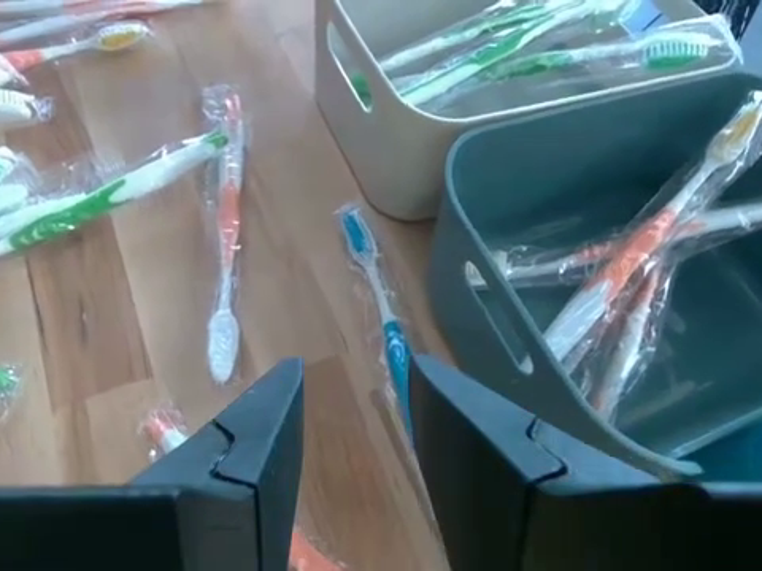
**Question:** The blue toothbrush at pixel (362, 248): which way does the grey bin at pixel (578, 160) have to move to get there, right or left?
**Answer:** left

**Question:** If the orange-and-white toothbrush at pixel (221, 102) marks the destination, how far should the grey bin at pixel (578, 160) travel left/right, up/down and forward/back as the camera sees it?
**Answer:** left by 0.189 meters, up by 0.050 meters and forward by 0.057 meters

**Question:** vertically in the picture, does the grey bin at pixel (578, 160) go down or up to reach the blue toothbrush at pixel (362, 248)?
**Answer:** down

